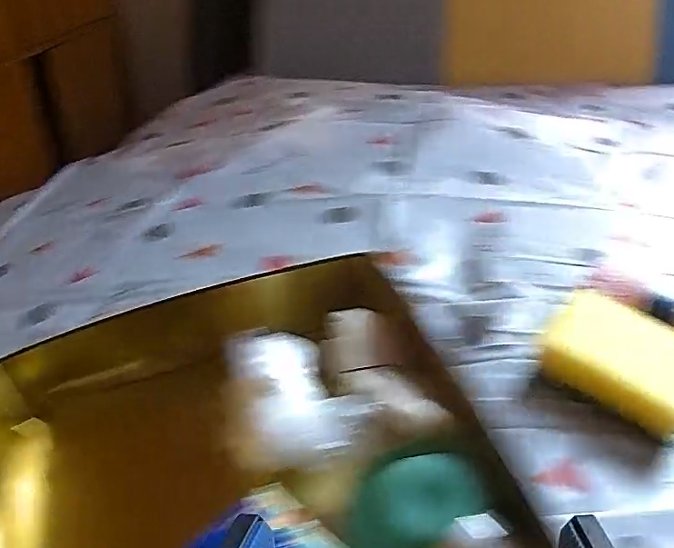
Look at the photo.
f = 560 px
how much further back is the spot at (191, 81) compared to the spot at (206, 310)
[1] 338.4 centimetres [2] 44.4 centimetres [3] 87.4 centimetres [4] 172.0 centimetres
3
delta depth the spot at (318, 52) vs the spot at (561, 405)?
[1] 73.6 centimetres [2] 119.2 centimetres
1
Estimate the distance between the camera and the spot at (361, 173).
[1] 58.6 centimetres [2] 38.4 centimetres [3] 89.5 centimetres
1
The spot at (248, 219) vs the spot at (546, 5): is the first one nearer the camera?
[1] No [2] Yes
2
